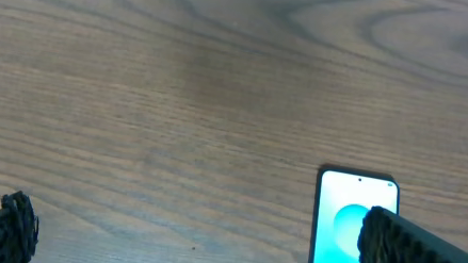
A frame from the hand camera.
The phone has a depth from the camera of three hundred twenty-one millimetres.
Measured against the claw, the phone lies right.
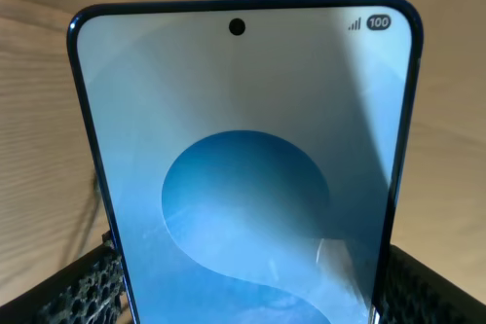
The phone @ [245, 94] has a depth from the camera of seventy-three millimetres.
